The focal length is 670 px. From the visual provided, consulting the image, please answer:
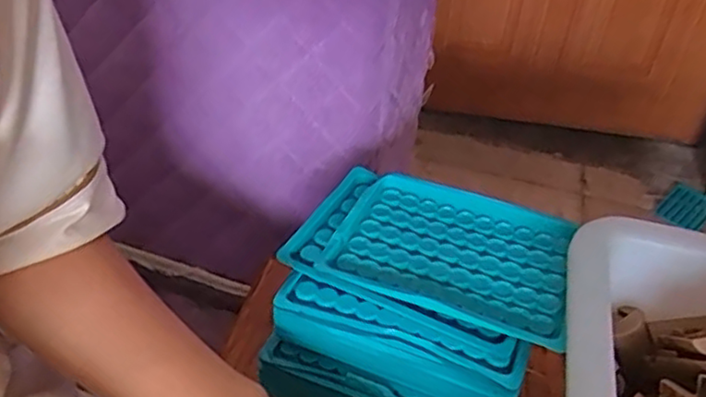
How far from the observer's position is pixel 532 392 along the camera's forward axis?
414 mm

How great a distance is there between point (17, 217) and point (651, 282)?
12.42 inches

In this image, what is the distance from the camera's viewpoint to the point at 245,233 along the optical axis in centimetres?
53.2

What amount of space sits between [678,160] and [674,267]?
1.54m

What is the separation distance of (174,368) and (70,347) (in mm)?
55

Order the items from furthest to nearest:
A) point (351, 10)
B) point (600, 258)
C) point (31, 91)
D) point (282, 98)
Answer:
point (282, 98) > point (351, 10) > point (600, 258) > point (31, 91)

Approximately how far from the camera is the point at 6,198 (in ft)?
0.97

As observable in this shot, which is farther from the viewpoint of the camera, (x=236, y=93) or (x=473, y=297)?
(x=236, y=93)

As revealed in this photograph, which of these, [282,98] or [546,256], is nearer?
[546,256]

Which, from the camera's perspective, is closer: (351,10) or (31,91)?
(31,91)

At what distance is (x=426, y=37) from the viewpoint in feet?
1.81

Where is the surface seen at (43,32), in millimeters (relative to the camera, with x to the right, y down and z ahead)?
(-125, -67, 272)

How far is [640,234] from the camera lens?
1.136 feet

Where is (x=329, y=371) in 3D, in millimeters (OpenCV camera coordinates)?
(-13, 94, 364)

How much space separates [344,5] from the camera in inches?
16.60

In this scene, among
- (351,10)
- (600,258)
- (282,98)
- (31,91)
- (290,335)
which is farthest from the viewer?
(282,98)

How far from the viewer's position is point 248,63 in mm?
457

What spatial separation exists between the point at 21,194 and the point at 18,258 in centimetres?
4.0

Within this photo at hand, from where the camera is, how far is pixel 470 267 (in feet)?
1.20

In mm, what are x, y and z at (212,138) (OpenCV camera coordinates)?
(-103, -44, 494)

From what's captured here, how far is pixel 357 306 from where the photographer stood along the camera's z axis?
0.35m

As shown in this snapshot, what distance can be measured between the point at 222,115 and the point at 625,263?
287 mm

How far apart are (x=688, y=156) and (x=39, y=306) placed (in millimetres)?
1730
